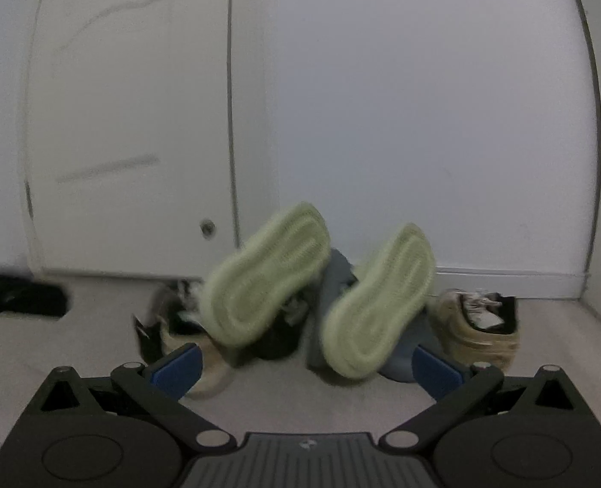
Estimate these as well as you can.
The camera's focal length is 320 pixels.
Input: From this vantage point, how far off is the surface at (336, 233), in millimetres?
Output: 657 mm
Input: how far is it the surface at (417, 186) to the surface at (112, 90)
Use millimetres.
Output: 763 mm
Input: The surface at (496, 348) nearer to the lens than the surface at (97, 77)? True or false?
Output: True
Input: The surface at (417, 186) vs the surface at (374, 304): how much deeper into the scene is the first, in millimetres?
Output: 188 mm
